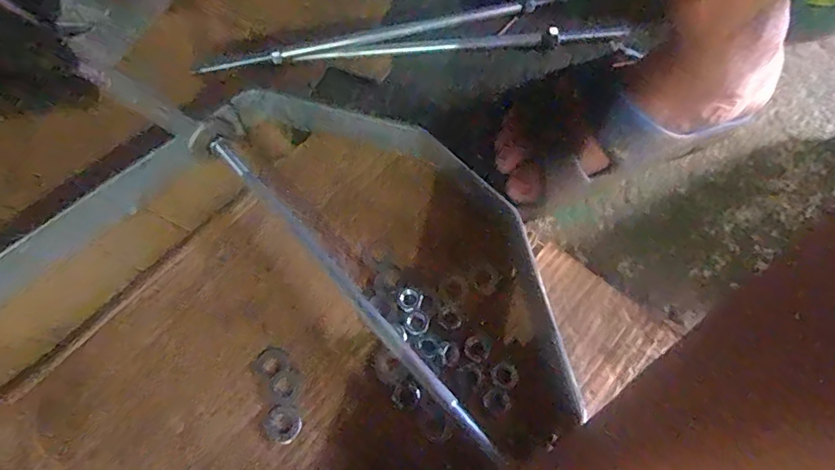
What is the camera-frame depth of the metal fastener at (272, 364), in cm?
36.9
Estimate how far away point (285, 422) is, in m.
0.352
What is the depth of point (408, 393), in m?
0.351
